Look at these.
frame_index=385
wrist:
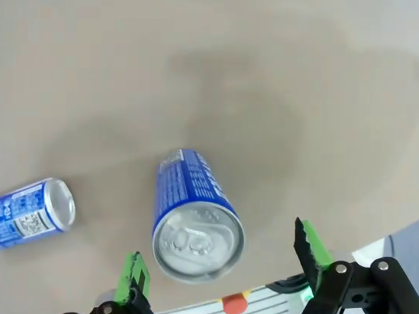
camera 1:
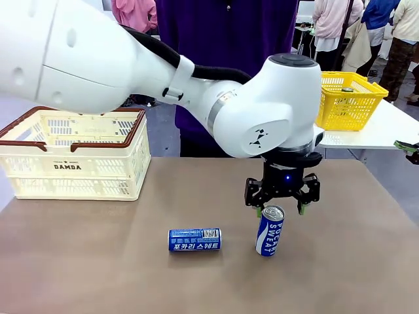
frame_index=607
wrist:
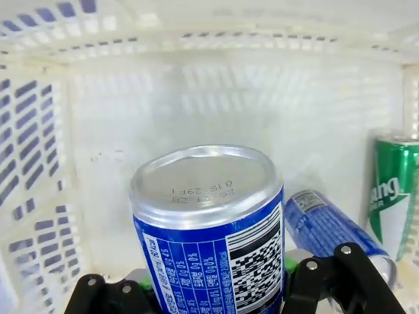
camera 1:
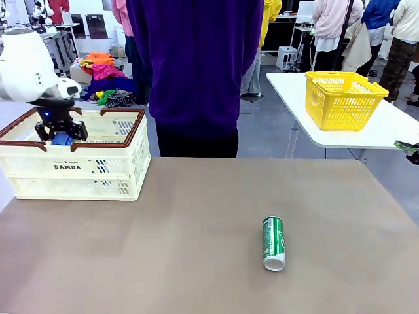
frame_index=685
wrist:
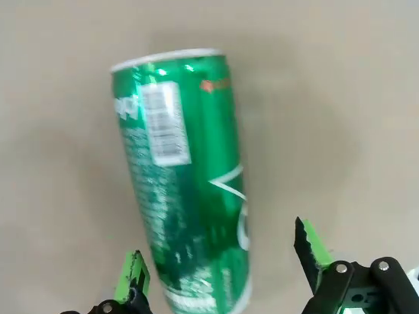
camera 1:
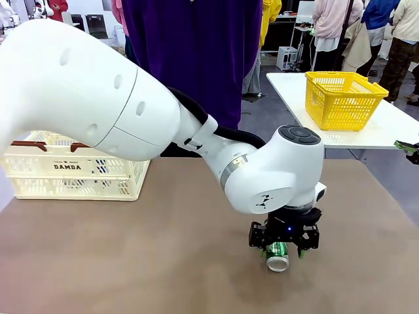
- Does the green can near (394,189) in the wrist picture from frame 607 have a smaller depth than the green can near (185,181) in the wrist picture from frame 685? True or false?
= False
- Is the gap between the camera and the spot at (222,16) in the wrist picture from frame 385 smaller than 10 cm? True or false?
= False
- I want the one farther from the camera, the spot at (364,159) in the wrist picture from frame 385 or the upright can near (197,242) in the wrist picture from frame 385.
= spot at (364,159) in the wrist picture from frame 385
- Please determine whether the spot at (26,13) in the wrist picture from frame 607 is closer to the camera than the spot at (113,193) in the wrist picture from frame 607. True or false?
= True
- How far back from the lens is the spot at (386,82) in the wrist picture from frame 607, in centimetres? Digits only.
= 24.7
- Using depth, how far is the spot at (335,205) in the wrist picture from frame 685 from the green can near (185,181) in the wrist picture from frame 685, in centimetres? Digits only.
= 12.0
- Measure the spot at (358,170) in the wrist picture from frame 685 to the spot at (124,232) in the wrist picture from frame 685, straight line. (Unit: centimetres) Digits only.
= 16.0
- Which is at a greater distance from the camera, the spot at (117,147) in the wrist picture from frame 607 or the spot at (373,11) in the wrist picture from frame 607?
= spot at (117,147) in the wrist picture from frame 607
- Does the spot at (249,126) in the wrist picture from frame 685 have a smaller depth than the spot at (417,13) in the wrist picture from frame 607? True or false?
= False
